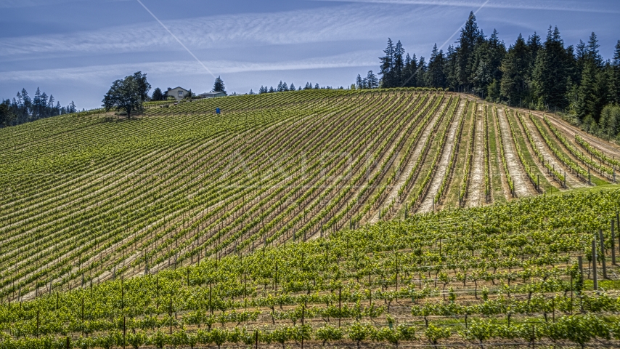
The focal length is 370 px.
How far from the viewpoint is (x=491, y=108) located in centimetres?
6875

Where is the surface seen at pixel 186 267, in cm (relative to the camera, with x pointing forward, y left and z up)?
(2792, 927, -693)

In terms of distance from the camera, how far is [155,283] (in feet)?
77.8

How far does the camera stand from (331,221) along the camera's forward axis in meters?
32.8

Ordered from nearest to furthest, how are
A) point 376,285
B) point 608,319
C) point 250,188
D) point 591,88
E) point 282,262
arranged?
point 608,319 < point 376,285 < point 282,262 < point 250,188 < point 591,88

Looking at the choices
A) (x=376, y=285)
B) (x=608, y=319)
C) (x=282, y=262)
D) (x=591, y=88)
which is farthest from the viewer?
(x=591, y=88)

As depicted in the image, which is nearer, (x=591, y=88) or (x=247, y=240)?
(x=247, y=240)

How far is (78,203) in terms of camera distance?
44438 mm

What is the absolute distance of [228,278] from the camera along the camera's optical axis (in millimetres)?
22766

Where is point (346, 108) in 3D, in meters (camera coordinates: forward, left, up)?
(76.62, -7.53, 13.50)

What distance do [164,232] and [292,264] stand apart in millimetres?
16983

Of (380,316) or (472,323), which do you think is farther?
(380,316)

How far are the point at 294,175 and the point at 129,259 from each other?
67.5 feet

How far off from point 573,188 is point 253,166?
35.3 m

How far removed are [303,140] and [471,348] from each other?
46.9 m

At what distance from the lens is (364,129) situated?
6097 cm

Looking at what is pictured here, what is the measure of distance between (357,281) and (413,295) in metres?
4.36

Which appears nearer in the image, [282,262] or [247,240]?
[282,262]

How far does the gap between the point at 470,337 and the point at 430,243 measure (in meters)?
11.0

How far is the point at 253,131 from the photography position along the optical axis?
214ft

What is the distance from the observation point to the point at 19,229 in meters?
40.2

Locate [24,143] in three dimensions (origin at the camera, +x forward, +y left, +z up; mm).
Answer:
(76750, 58781, 6349)

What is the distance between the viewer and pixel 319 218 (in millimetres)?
33719
